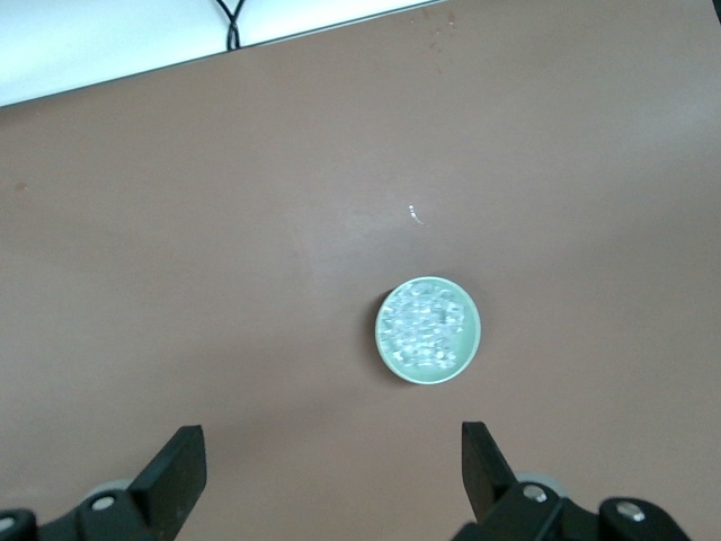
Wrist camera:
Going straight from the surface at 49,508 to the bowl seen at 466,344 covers 54.7 centimeters.
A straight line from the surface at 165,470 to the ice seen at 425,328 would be 46.9 centimeters long.
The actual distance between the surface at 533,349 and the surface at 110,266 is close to 57.8 centimeters.
